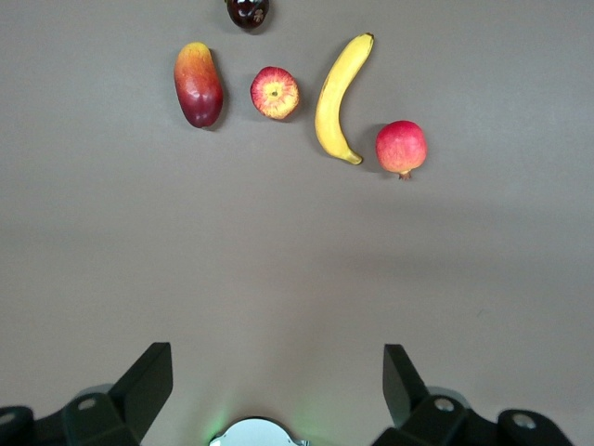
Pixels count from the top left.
**Does a 110 millimetres opening suffice to grasp the apple seen at [275, 90] across its width? Write 1 for yes and 0 for no.**
1

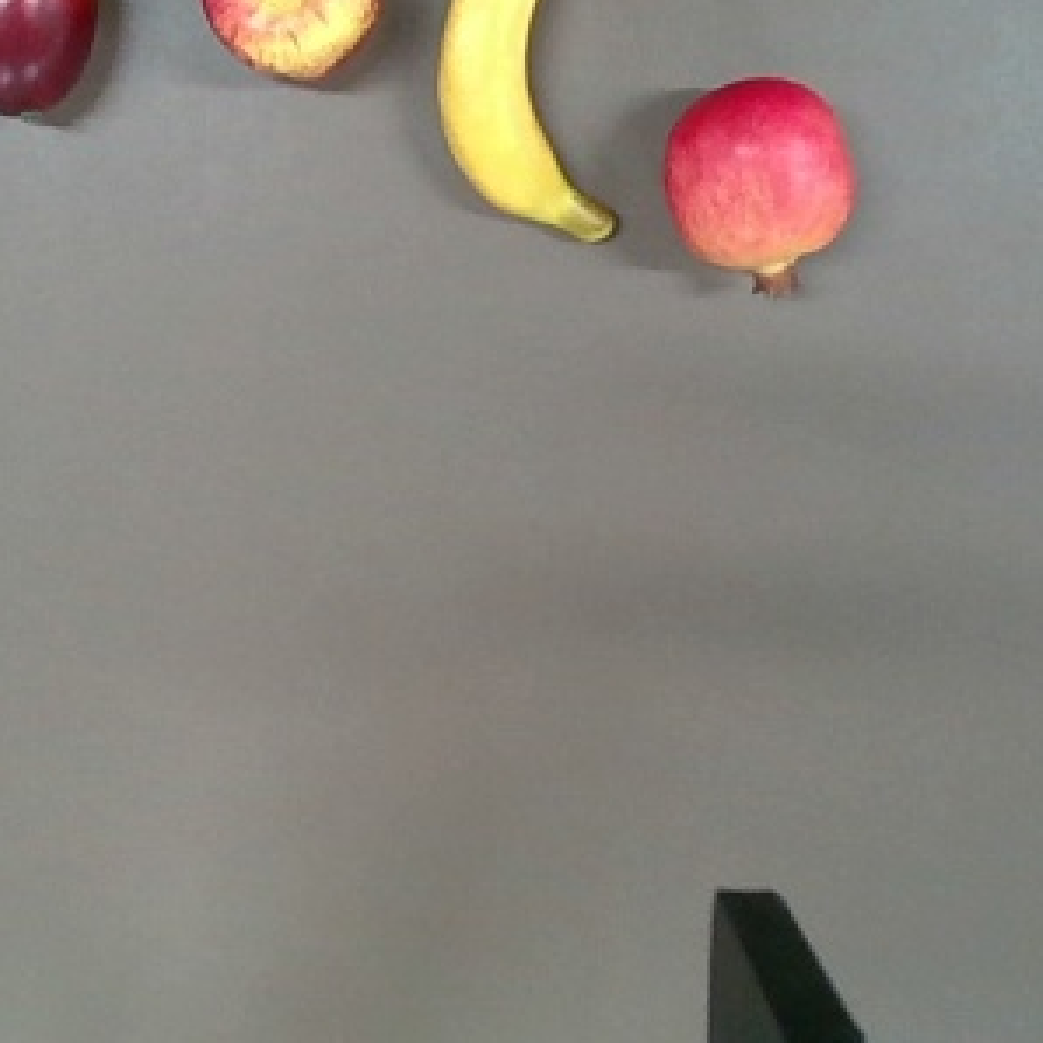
**Does a 200 millimetres opening suffice to grasp the pomegranate seen at [761, 187] across its width? Write 1 for yes and 0 for no.**
1

